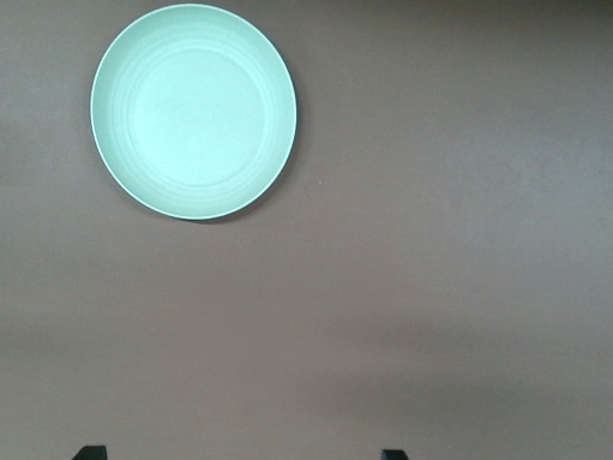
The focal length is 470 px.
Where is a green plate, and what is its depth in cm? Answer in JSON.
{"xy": [194, 111], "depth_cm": 52.6}
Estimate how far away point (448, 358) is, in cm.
57.6
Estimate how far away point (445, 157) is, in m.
0.538
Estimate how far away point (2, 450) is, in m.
0.601
